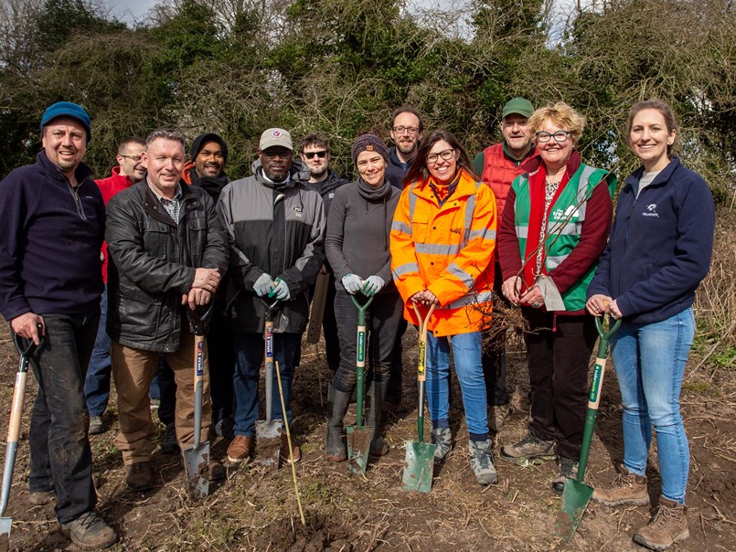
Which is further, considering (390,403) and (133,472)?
(390,403)

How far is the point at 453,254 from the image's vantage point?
3.62m

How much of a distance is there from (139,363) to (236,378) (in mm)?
710

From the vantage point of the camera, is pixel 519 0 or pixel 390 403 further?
pixel 519 0

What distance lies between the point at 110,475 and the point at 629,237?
140 inches

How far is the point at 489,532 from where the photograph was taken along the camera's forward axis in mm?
3217

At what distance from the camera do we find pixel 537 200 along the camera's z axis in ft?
11.4

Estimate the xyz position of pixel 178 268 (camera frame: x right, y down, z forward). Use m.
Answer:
(-1.09, -0.05, 3.26)

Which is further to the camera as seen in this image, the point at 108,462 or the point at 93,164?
the point at 93,164

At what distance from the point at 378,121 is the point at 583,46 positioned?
12.6 ft

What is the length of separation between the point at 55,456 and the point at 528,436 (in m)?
2.99

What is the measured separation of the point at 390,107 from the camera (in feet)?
33.1

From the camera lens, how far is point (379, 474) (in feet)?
12.6

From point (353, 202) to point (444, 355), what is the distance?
3.89 ft

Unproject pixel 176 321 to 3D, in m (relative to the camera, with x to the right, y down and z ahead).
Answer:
(-1.15, 0.27, 3.40)

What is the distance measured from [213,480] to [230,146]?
9525 mm

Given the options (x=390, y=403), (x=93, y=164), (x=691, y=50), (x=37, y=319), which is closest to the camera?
(x=37, y=319)

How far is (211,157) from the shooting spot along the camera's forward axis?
4.30 m

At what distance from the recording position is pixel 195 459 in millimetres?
3480

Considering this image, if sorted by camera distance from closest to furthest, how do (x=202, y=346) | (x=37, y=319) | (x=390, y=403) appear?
1. (x=37, y=319)
2. (x=202, y=346)
3. (x=390, y=403)

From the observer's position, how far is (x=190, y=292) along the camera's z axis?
10.8ft

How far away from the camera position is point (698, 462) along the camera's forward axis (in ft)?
13.2

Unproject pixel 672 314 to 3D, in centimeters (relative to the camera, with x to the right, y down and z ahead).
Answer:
(153, 19, 291)
